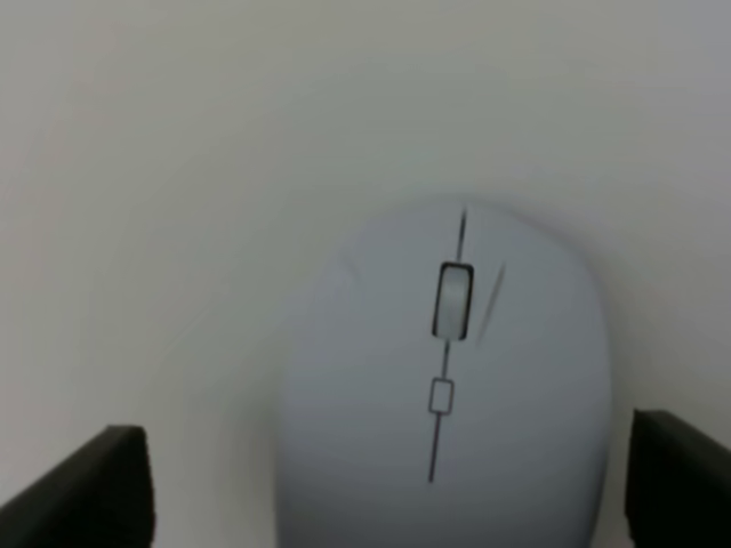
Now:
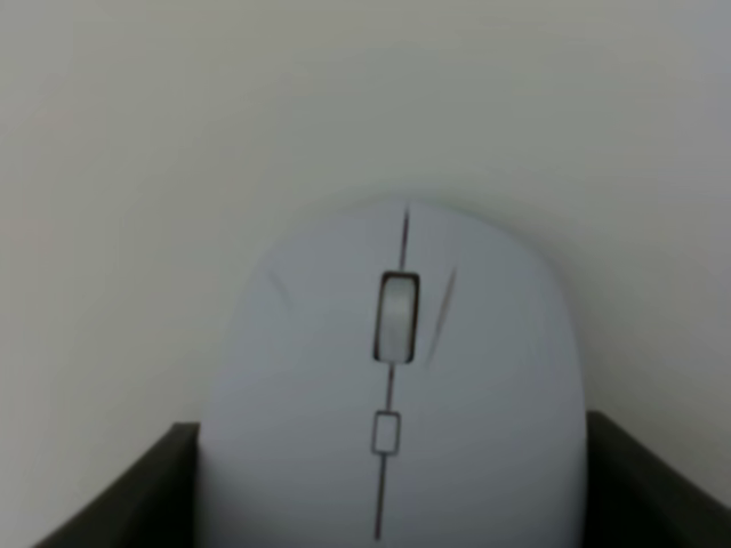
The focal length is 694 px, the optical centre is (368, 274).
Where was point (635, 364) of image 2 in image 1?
[630, 348]
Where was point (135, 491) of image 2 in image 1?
on the gripper
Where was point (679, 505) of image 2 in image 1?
on the gripper
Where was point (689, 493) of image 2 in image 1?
on the gripper
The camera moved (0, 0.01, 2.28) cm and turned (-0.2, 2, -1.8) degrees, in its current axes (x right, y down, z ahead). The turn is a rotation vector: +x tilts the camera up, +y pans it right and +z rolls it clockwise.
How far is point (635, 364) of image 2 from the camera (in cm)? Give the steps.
In image 1: (630, 348)
Lens distortion: small
Without the rotation = (630, 348) rotated by (0.2, -2, 1.8) degrees = (600, 352)
Shift in x = 600 − 635 = -35 px
Pixels from centre = 600 − 368 = 232 px
Depth = (focal length × move right − pixels from centre × move ahead) / shift = (694 × 0 − 232 × 2.28) / (-35) = (0 − 528.96) / (-35) = -528.96 / (-35) = 15.1 cm
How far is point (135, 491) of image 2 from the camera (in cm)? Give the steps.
In image 1: it moves with the camera, so can't triangulate
Estimated depth ≈ 9.7 cm
